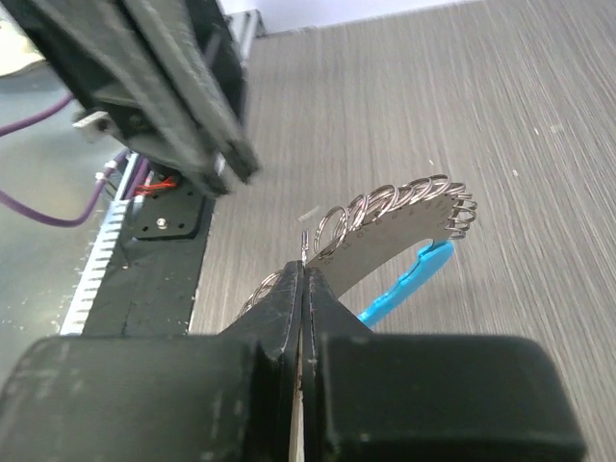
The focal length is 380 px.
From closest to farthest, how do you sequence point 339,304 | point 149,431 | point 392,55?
point 149,431, point 339,304, point 392,55

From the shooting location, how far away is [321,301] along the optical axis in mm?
103

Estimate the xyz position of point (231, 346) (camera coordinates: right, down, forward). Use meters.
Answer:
(-0.007, 0.011, 0.035)

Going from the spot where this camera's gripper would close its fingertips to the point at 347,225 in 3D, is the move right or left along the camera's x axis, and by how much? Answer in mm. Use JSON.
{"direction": "right", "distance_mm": 18}

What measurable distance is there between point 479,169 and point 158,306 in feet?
1.029

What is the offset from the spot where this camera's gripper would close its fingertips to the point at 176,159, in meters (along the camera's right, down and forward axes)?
(-0.044, -0.043, -0.017)

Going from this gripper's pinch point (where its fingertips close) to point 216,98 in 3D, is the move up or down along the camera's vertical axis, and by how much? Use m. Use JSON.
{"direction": "up", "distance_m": 0.054}

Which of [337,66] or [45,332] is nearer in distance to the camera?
[45,332]

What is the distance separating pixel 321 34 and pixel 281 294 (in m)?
0.495

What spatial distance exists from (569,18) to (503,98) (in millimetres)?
148

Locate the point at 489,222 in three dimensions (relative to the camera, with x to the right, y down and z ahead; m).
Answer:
(0.149, -0.006, 0.310)

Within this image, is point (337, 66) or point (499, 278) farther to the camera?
point (337, 66)

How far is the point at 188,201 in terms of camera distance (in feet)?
1.259

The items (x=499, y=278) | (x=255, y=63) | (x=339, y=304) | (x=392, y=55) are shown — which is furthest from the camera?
(x=255, y=63)

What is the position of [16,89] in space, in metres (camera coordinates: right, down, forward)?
(-0.478, -0.230, 0.610)

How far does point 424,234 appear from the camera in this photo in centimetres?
16.9

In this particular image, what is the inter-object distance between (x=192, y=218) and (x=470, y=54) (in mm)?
357

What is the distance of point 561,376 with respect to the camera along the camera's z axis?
241mm

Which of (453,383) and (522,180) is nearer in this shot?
(453,383)

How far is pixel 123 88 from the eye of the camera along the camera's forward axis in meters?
0.144

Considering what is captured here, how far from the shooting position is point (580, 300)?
0.864ft

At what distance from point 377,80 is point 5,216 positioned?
1.542ft

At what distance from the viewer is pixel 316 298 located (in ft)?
0.344

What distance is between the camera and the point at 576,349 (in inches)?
9.75

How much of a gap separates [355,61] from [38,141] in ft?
1.464

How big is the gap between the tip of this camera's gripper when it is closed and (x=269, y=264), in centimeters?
18.8

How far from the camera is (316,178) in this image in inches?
14.81
